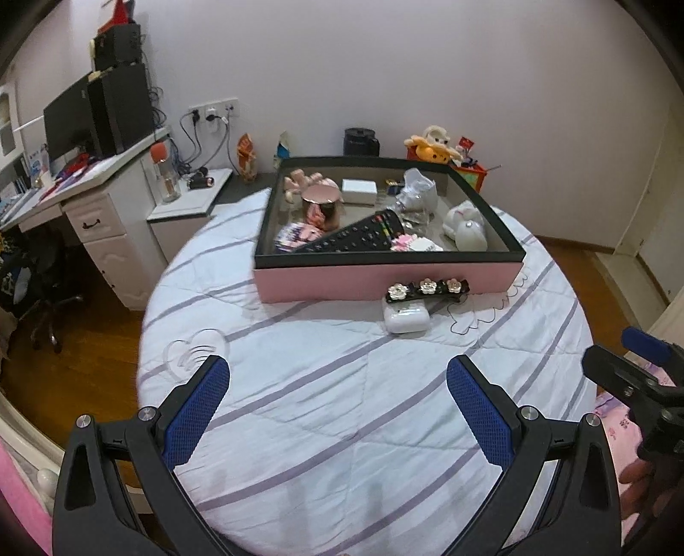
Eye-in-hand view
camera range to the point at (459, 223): 29.4 centimetres.
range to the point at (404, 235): 31.3 centimetres.
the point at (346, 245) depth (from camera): 27.4 centimetres.
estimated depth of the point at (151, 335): 21.3 centimetres.
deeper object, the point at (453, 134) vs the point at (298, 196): The point at (453, 134).
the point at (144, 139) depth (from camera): 77.0 centimetres.
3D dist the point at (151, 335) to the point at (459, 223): 36.8 centimetres.
